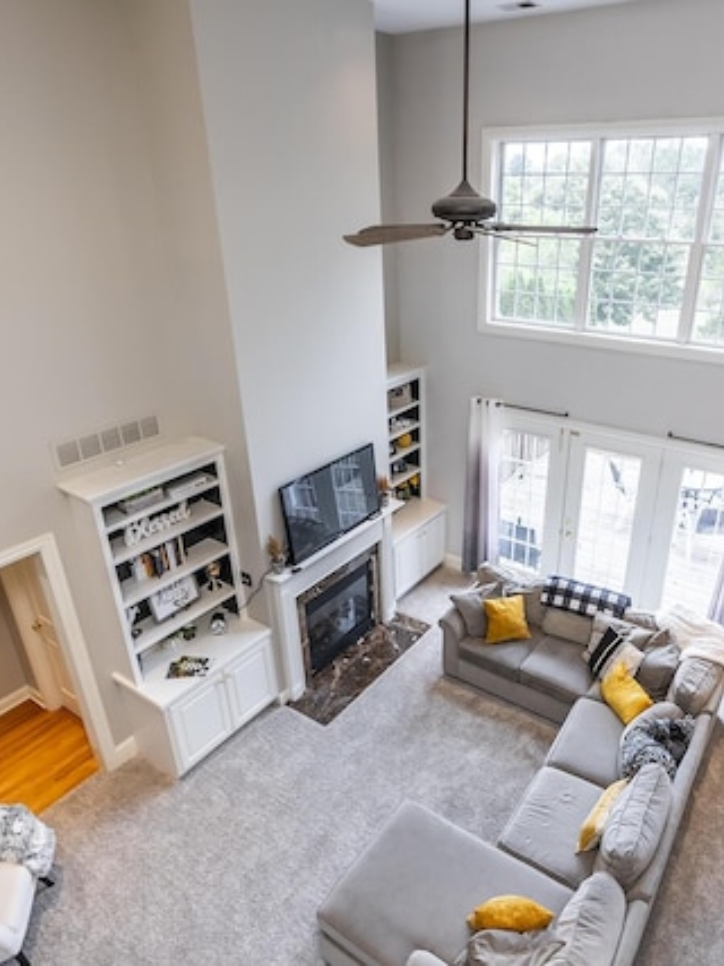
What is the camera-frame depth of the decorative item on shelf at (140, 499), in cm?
498.0
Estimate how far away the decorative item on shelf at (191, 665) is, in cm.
537.1
